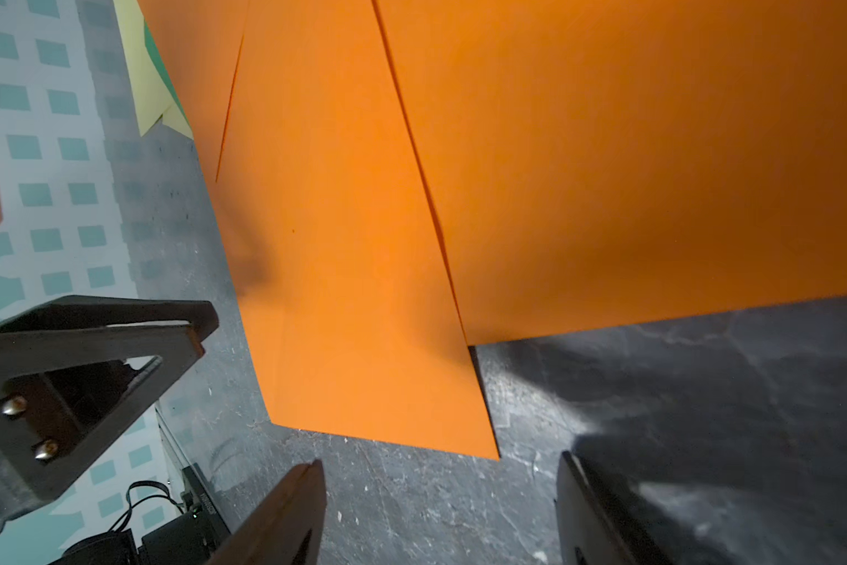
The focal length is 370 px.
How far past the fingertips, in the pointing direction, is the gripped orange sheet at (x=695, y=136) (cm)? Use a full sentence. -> The approach-axis offset between the TCP and the gripped orange sheet at (x=695, y=136) is 0.8 cm.
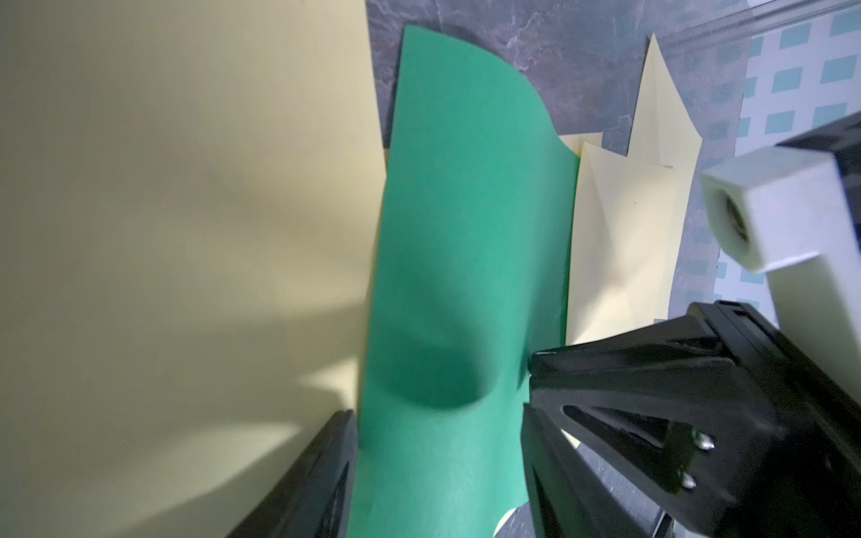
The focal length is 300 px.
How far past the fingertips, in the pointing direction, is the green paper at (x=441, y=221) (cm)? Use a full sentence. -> The approach-axis offset between the TCP and the green paper at (x=441, y=221) is 3.7 cm.
